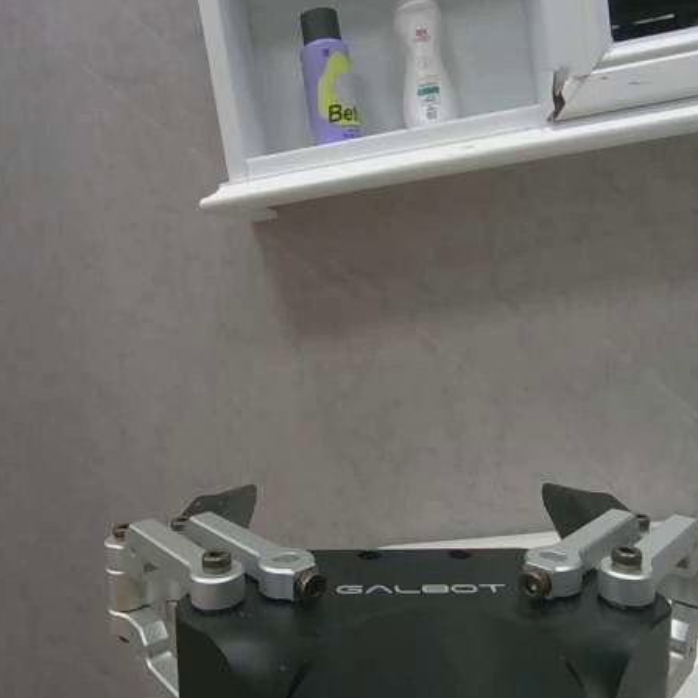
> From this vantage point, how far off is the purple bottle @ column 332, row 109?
~21.0 inches.
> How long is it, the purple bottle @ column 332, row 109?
~4.5 inches.
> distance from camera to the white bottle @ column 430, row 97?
~21.2 inches.
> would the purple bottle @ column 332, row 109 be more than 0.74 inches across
Yes.
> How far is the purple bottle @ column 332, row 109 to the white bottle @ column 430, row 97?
~3.5 inches.
